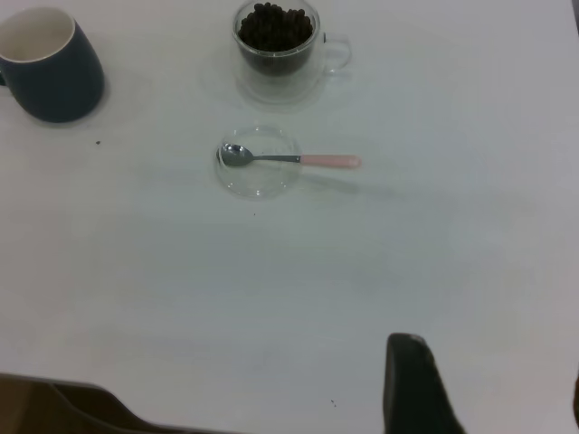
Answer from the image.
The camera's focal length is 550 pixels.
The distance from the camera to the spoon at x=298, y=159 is 55 cm.
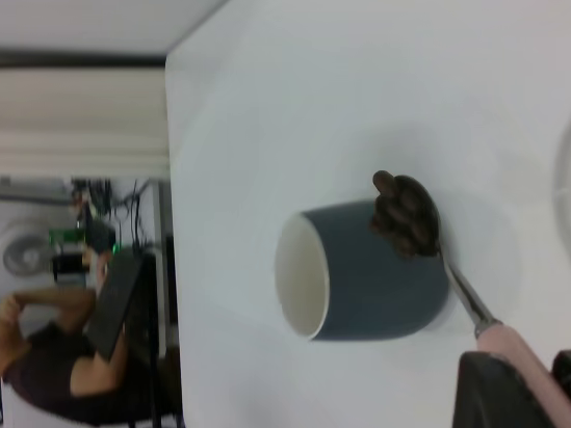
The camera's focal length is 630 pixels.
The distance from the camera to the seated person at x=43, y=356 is 204 cm.
